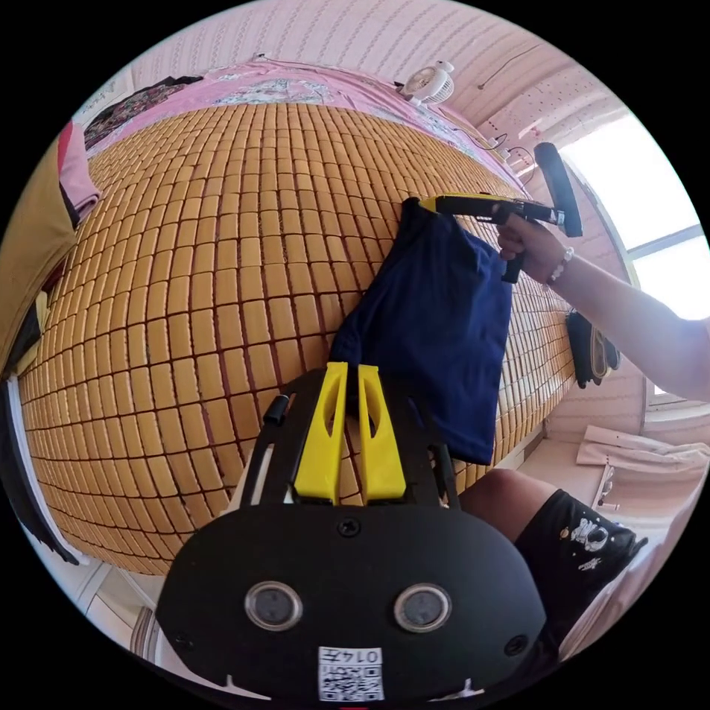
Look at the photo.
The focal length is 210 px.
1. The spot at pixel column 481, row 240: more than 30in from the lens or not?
No
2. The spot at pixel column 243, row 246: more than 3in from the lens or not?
Yes
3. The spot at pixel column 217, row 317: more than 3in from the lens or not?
Yes
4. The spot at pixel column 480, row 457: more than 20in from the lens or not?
No
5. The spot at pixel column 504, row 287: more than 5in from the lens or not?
Yes
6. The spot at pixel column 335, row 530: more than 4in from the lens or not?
No
